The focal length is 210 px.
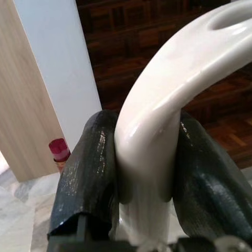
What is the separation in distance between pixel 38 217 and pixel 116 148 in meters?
1.132

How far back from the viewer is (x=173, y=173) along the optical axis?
0.224 feet

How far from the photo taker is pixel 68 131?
0.675 m

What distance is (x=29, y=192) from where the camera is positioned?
1.180m

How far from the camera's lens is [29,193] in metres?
1.176

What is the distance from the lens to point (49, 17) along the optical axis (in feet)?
1.666

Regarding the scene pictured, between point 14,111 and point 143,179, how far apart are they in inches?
44.31

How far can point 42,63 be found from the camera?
556mm

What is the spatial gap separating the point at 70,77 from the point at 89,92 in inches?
2.74

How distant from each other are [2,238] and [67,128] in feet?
2.265

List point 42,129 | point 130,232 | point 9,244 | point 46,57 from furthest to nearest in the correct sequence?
point 42,129 > point 9,244 > point 46,57 > point 130,232

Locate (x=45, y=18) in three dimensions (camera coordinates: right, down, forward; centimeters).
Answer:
(-19.8, -26.2, 50.7)

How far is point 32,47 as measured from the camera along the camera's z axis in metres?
0.532

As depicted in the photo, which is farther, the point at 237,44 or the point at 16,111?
the point at 16,111

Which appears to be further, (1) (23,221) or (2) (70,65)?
(1) (23,221)

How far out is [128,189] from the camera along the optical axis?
70mm

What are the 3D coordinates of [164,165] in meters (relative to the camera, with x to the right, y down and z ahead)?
(0.011, 0.012, 0.063)

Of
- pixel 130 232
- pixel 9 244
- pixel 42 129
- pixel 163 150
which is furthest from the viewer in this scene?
pixel 42 129

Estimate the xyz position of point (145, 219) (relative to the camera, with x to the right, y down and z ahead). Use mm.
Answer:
(7, 34, 78)

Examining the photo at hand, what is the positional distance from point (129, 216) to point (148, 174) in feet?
0.080

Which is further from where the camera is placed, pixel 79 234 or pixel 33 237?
pixel 33 237

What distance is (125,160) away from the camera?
0.064m

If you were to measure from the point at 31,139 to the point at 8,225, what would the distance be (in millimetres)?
432
